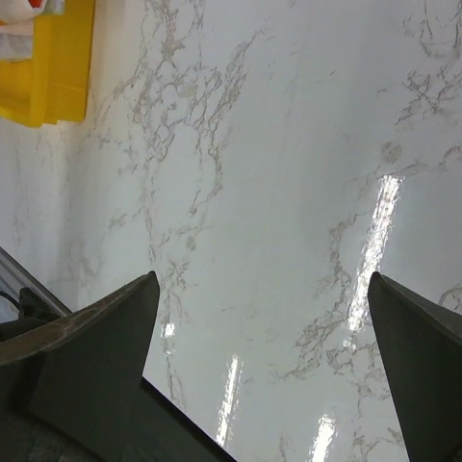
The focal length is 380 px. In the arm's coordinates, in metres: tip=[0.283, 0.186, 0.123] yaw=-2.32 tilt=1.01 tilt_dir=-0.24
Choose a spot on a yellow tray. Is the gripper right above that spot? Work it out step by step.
Yellow tray: at (40, 90)
Where the gripper would land: (372, 258)
Gap right in the picture ≈ -0.329 m
Gap up in the picture ≈ 0.161 m
Picture right, in the arm's axes = (cos(yaw), sin(yaw)) = (cos(-2.32), sin(-2.32)) = (-0.681, -0.732)
Picture up, in the arm's axes = (-sin(yaw), cos(yaw)) = (0.732, -0.681)
Move = gap right × picture right + gap up × picture up = -0.329 × (-0.681, -0.732) + 0.161 × (0.732, -0.681) = (0.342, 0.131) m
New position = tip + move = (0.283, 0.186) + (0.342, 0.131) = (0.625, 0.317) m
Distance to move = √(0.342² + 0.131²) = 0.366 m
Lined up (within 0.02 m)? 0.366 ≥ 0.02, so no
